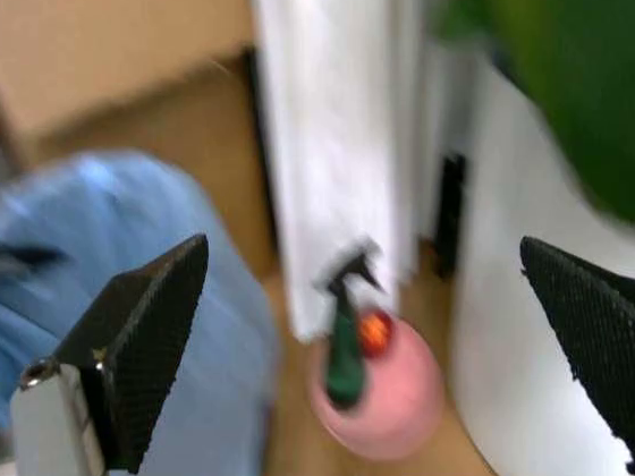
true distance the spot at pixel (x=84, y=138) to the spot at pixel (x=473, y=286):
530mm
sensor-to-spot at pixel (x=492, y=65) distance:
354mm
more distant of the spot at pixel (x=576, y=214) / the spot at pixel (x=442, y=194):
the spot at pixel (x=442, y=194)
the spot at pixel (x=379, y=424) camera distance:
556mm
the spot at pixel (x=473, y=286) z distance from camera:
452mm
estimated 3D distance, the spot at pixel (x=442, y=194) to the spot at pixel (x=576, y=214):
512mm
